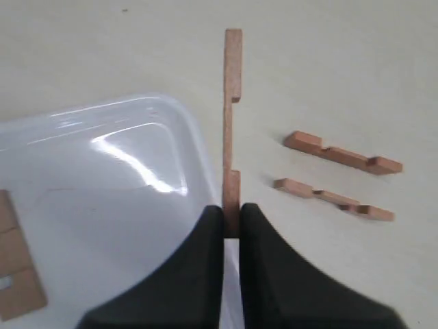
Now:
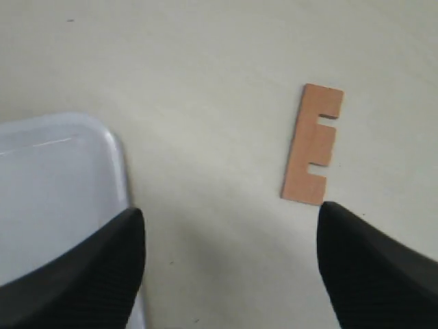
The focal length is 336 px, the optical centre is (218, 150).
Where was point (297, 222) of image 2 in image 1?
[347, 183]
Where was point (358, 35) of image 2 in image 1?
[382, 23]
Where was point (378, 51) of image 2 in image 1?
[399, 37]
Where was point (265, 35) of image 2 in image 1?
[306, 25]
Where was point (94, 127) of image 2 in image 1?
[169, 109]
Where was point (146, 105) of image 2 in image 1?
[211, 88]
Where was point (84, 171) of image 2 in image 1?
[164, 148]
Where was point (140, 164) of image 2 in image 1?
[211, 141]
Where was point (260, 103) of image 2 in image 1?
[307, 84]
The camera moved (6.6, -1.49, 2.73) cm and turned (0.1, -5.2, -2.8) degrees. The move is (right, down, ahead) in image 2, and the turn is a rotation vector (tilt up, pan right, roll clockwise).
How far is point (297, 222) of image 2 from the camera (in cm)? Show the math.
Match in image 1: (347, 183)
Lens distortion: small
Without the rotation = (347, 183) rotated by (-0.1, 5.2, 2.8) degrees = (381, 192)
Parallax in x = 381 − 297 = 84 px
Pixels from centre = 381 − 218 = 163 px
Depth = (focal length × move right − pixels from centre × move ahead) ÷ parallax = (336 × 6.6 − 163 × 2.73) ÷ 84 = (2217.6 − 444.99) ÷ 84 = 1772.61 ÷ 84 = 21.1 cm
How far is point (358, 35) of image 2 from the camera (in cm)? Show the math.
Match in image 1: (382, 23)
Lens distortion: small
Without the rotation = (382, 23) rotated by (-0.1, 5.2, 2.8) degrees = (428, 26)
Parallax in x = 428 − 358 = 70 px
Pixels from centre = 428 − 218 = 210 px
Depth = (focal length × move right − pixels from centre × move ahead) ÷ parallax = (336 × 6.6 − 210 × 2.73) ÷ 70 = (2217.6 − 573.3) ÷ 70 = 1644.3 ÷ 70 = 23.5 cm
